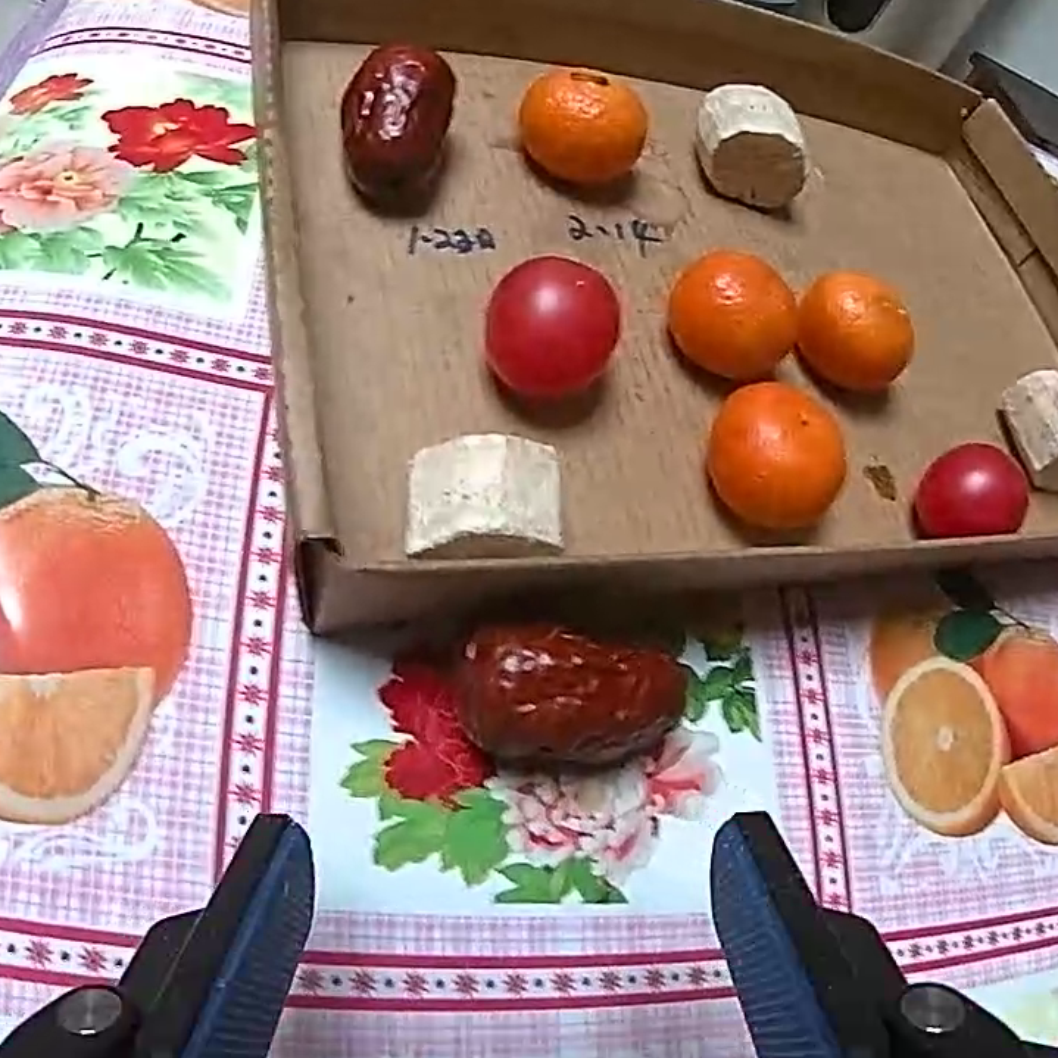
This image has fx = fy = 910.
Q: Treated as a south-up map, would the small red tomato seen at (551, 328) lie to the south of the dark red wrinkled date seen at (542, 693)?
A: yes
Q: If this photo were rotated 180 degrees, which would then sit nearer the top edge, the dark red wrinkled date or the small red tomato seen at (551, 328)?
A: the dark red wrinkled date
